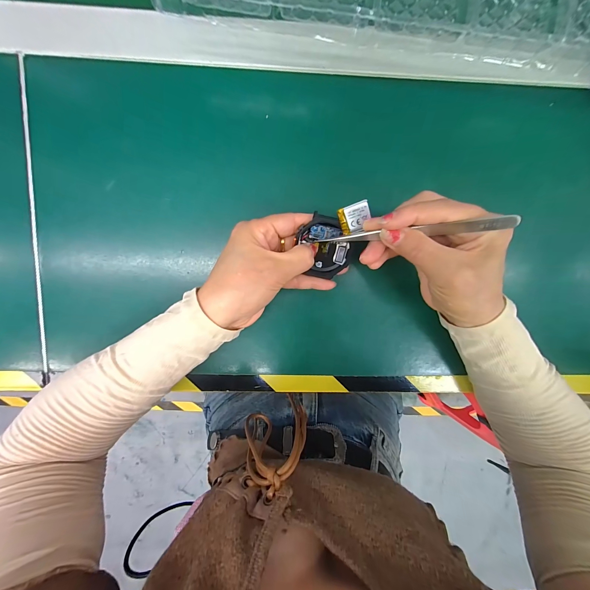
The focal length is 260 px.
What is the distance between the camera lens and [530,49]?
19.2 centimetres

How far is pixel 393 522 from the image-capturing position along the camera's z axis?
18.6 cm

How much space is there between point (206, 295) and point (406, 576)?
22.5 cm

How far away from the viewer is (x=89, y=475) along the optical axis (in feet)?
0.666

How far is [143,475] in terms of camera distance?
1.046 metres

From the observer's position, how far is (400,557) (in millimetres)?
173

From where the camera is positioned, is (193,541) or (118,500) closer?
(193,541)

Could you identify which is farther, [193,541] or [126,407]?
[126,407]

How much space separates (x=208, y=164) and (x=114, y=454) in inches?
48.25

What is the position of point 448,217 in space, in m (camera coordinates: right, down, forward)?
(0.097, -0.049, 0.163)

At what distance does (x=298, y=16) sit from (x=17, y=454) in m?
0.385

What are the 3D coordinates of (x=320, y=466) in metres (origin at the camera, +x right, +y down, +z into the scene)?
(0.023, 0.153, 0.231)

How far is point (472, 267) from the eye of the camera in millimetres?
170

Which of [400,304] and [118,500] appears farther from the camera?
[118,500]

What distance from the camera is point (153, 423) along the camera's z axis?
1043mm

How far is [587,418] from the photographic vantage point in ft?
0.729

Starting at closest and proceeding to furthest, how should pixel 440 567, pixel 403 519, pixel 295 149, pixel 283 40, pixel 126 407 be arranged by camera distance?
pixel 440 567 < pixel 403 519 < pixel 126 407 < pixel 283 40 < pixel 295 149

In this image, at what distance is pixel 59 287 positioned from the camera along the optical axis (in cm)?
24.3

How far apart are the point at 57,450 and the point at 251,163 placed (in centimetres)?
34.1

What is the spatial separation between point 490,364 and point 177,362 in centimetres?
25.7

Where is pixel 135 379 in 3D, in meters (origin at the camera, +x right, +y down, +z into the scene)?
(-0.121, 0.064, 0.197)

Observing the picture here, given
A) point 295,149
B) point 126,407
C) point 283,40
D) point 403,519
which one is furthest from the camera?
point 295,149

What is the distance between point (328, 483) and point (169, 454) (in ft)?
3.647
